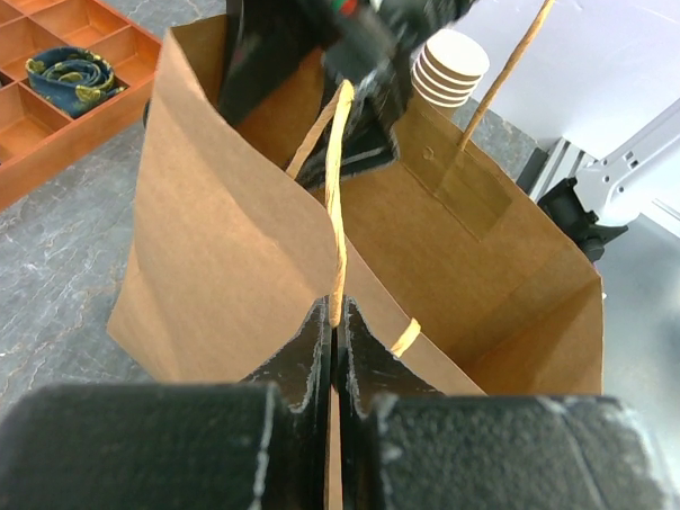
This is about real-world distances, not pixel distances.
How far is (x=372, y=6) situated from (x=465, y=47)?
46.8cm

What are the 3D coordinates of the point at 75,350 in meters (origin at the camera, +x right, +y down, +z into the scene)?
(-0.249, 0.090, 0.413)

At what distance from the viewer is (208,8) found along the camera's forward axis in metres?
0.710

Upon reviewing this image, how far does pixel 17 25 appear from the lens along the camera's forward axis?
53.6cm

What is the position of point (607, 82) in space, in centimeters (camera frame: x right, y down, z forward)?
(42.2, -27.2, 68.7)

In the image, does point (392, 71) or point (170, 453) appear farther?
point (392, 71)

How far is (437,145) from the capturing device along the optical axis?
0.280 m

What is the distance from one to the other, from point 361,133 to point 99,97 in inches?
16.45

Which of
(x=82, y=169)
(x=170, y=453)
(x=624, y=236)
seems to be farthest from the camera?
(x=624, y=236)

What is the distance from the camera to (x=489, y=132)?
735 mm

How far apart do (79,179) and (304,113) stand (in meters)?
0.347

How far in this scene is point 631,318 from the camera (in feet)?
2.000

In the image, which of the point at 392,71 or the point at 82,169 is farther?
the point at 82,169

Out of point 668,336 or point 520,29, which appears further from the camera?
point 520,29

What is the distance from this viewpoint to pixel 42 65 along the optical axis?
1.609 feet

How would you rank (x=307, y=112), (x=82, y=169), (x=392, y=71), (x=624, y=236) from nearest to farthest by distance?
(x=392, y=71), (x=307, y=112), (x=82, y=169), (x=624, y=236)

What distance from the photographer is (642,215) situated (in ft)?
2.403

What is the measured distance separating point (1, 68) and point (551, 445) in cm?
71.7

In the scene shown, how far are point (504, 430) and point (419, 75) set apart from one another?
60.8cm

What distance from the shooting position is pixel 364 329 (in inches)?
4.42

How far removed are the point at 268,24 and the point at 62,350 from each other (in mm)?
359

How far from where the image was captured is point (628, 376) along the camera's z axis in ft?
1.838

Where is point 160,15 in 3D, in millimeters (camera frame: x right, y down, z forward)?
(-277, -370, 673)
